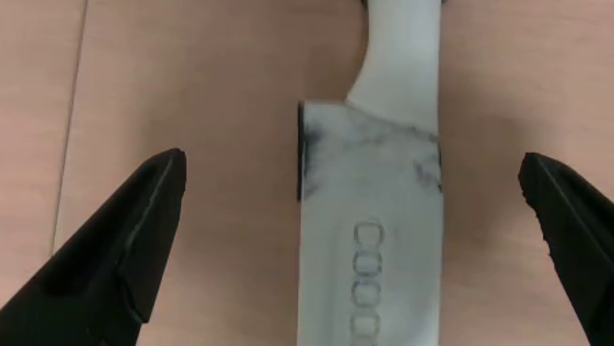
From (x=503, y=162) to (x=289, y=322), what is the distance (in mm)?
97

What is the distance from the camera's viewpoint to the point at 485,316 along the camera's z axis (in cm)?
15.6

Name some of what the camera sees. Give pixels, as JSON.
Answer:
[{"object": "knife blade", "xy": [369, 270]}]

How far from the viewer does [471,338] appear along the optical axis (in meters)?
0.16

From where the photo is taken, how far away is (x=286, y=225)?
0.16 metres

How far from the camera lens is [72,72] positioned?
17.1 centimetres

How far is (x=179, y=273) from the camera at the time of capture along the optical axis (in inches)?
6.30

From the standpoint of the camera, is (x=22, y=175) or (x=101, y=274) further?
(x=22, y=175)

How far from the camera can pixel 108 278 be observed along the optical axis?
81 mm

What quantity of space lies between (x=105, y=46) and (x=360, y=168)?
0.11m

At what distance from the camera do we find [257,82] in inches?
6.64

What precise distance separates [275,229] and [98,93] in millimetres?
84

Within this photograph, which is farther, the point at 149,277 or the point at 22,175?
the point at 22,175

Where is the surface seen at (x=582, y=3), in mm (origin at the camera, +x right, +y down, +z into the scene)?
(104, -64, 163)

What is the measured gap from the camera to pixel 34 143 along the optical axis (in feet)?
0.55

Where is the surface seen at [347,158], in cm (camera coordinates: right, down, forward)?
(1.3, -0.4, 13.7)
